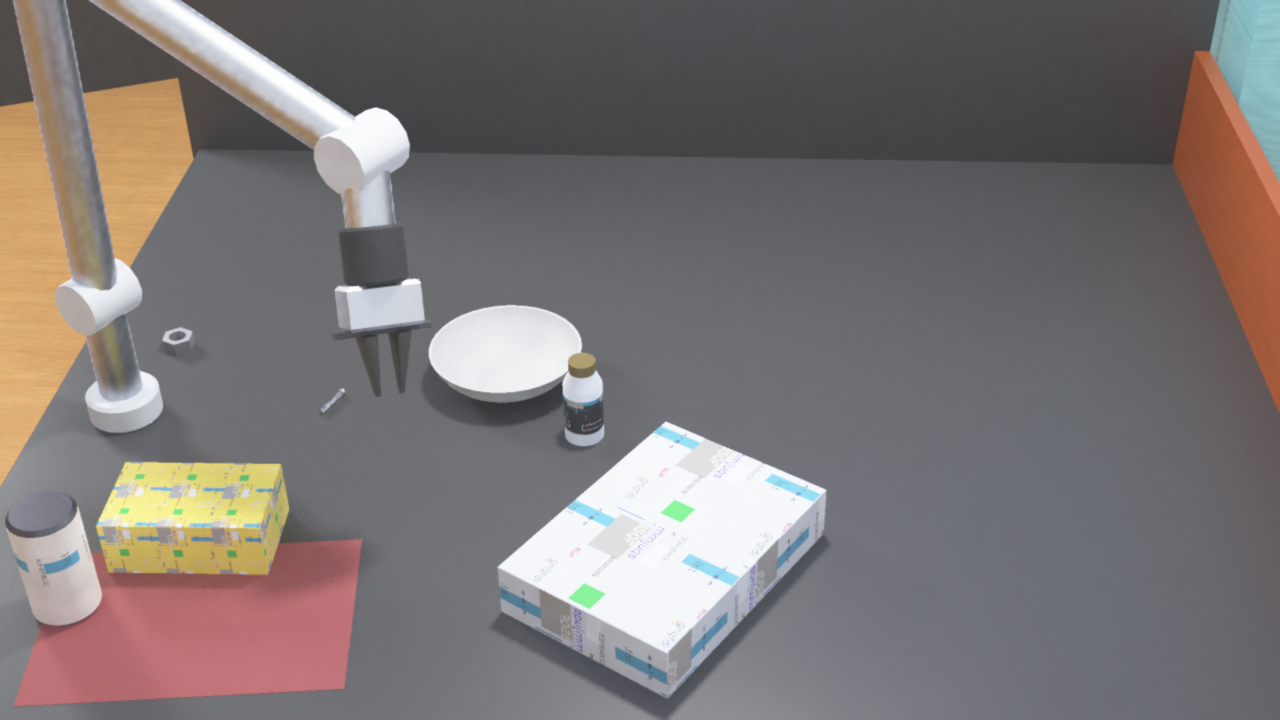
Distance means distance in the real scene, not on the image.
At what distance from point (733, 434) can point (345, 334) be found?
19.02 inches

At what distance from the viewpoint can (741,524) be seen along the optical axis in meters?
1.613

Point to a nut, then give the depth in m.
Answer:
(178, 341), 1.963 m

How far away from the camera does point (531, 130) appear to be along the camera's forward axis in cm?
234.9

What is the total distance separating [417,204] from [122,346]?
56.2 cm

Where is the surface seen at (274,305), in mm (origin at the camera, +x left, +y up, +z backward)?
(458, 68, -2055)

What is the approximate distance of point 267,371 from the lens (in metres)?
1.939

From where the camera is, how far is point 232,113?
93.00 inches

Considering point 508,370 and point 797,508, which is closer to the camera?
point 797,508

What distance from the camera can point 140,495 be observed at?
65.20 inches

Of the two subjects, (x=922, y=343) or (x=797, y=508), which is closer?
(x=797, y=508)

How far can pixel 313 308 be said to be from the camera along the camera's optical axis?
204.8 centimetres

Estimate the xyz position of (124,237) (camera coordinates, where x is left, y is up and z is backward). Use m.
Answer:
(1.088, 0.258, -3.462)

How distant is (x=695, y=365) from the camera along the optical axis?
1936 mm

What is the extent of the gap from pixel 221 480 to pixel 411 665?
0.298 metres

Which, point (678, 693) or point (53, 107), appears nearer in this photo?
point (678, 693)

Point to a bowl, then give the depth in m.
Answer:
(504, 352), 1.956 m

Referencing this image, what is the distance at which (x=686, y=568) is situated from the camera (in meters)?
1.562

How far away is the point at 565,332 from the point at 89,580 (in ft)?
2.023
